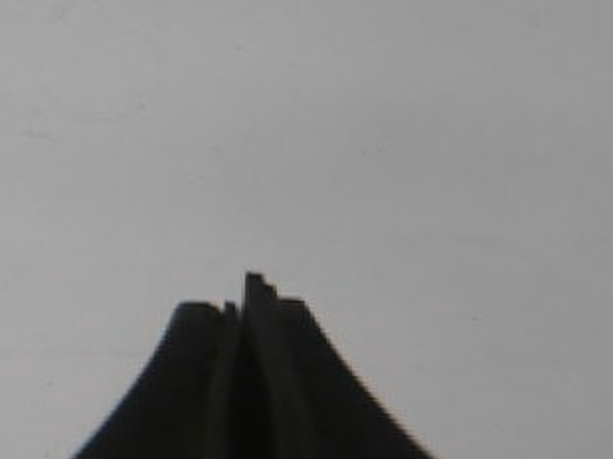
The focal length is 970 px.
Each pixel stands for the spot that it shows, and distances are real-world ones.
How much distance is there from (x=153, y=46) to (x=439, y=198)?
0.13 metres

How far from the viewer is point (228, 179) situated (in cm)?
35.2

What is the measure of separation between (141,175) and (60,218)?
3.3 centimetres

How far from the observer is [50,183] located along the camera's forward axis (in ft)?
1.12

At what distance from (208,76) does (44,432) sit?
14.9 centimetres

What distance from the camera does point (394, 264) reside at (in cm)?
34.2

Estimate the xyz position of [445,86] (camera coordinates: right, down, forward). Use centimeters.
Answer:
(5.5, -5.7, 38.4)

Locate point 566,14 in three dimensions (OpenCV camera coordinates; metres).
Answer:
(0.109, -0.090, 0.410)

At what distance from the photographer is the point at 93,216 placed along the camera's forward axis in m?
0.34

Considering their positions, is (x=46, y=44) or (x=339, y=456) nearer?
(x=339, y=456)

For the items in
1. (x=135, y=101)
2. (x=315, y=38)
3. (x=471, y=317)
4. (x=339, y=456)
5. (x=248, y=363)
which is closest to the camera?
(x=339, y=456)

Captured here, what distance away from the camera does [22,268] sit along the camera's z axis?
0.32 metres

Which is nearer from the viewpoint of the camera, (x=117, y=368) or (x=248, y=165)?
(x=117, y=368)

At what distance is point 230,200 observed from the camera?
347 mm

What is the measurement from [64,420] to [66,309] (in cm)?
3.7

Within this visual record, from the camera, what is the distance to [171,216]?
0.34 m

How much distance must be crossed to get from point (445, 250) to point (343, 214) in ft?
0.12

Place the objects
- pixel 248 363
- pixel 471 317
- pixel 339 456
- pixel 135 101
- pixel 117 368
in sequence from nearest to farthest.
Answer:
pixel 339 456 < pixel 248 363 < pixel 117 368 < pixel 471 317 < pixel 135 101

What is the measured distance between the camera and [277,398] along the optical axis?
9.7 cm

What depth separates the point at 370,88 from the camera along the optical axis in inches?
14.97

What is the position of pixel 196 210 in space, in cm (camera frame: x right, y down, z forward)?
(-3.9, -0.7, 34.4)

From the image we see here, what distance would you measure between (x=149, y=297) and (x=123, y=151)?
6.0cm

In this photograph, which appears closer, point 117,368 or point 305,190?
point 117,368
